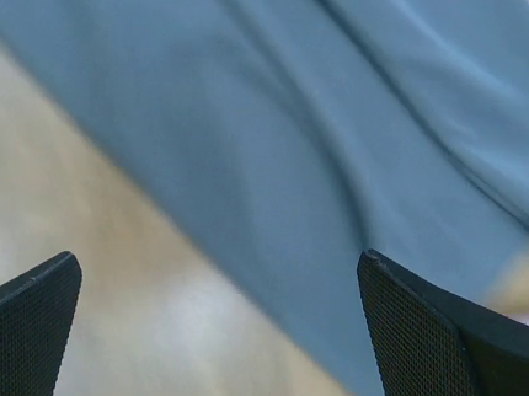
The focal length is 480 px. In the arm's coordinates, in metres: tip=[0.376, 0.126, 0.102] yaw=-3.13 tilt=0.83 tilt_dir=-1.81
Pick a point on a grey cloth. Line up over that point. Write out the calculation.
Grey cloth: at (325, 79)
Going straight down, the gripper lands at: (173, 226)
Gap right in the picture ≈ 0.079 m
Gap up in the picture ≈ 0.072 m
Picture right, in the arm's axes = (cos(yaw), sin(yaw)) = (cos(-3.13), sin(-3.13)) = (-1.000, -0.012)
Picture up, in the arm's axes = (-sin(yaw), cos(yaw)) = (0.012, -1.000)
Move = gap right × picture right + gap up × picture up = 0.079 × (-1.000, -0.012) + 0.072 × (0.012, -1.000) = (-0.078, -0.073) m
Goal = tip + move = (0.376, 0.126) + (-0.078, -0.073) = (0.298, 0.053) m
Length of the move = √((-0.078)² + (-0.073)²) = 0.107 m
Already lined up (within 0.02 m)? 0.107 ≥ 0.02, so no
